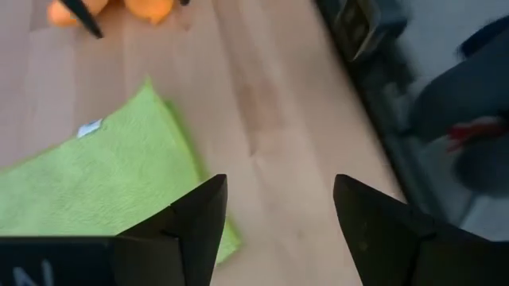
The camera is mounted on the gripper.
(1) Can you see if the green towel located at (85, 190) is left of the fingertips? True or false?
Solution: true
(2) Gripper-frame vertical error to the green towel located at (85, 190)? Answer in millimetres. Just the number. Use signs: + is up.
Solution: -47
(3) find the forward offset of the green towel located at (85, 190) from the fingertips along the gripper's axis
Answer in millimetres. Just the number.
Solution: 80
